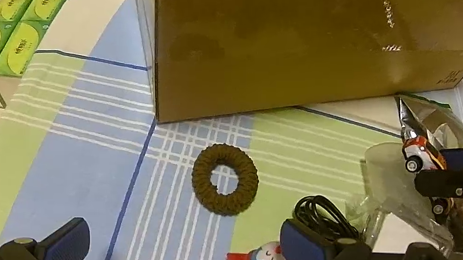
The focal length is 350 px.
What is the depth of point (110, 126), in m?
0.243
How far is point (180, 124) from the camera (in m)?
0.247
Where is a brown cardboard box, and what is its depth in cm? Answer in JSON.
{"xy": [275, 8], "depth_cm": 16.2}
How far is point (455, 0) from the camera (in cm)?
16.7
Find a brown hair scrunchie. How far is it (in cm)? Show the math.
Location: (234, 203)
Edge pixels: (216, 213), (233, 146)
Apparent span = √((233 - 216)² + (213 - 146)²) = 69 px
Actual span ≈ 4.5 cm
Depth = focal length × actual span / apparent span = 350 × 4.5 / 69 = 22.8 cm
